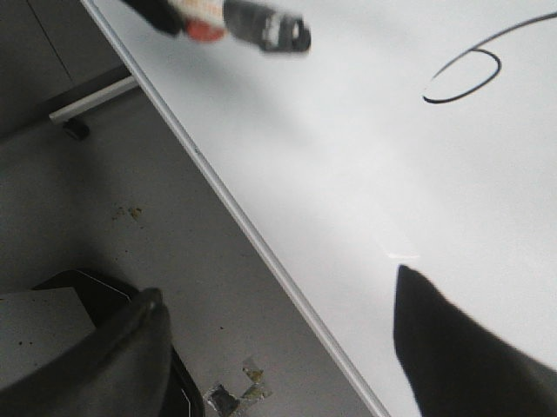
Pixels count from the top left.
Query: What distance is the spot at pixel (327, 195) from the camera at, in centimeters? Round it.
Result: Estimated at 38 centimeters.
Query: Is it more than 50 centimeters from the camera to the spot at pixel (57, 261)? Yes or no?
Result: Yes.
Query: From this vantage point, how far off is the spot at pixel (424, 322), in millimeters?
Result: Roughly 93 millimeters from the viewpoint.
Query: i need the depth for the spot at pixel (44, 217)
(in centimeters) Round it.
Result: Maybe 109 centimeters.
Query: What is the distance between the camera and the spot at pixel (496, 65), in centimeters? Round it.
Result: That's 27 centimeters.
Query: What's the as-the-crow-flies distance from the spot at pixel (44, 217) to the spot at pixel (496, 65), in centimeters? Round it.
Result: They're about 110 centimeters apart.
